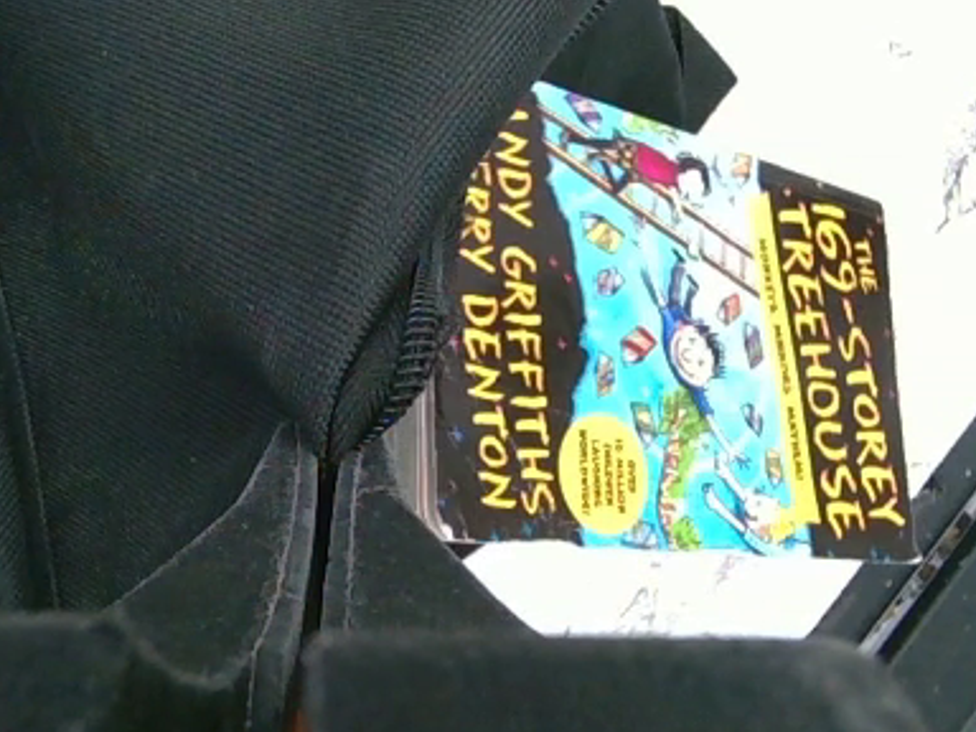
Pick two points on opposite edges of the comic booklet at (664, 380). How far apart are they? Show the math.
Actual size ~ 12.7 cm
Opposite edges: (657, 550), (675, 131)
Size in the image = sqrt((675 - 657)**2 + (550 - 131)**2) = 419 px
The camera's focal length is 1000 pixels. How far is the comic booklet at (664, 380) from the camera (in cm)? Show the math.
Depth = focal length * actual size / size in the image = 1000 * 12.7 / 419 = 30.3 cm
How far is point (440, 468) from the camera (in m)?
0.240
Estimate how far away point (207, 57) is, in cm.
16.7
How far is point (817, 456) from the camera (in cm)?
31.8
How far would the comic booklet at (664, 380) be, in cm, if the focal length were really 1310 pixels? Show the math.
Depth = focal length * actual size / size in the image = 1310 * 12.7 / 419 = 39.7 cm
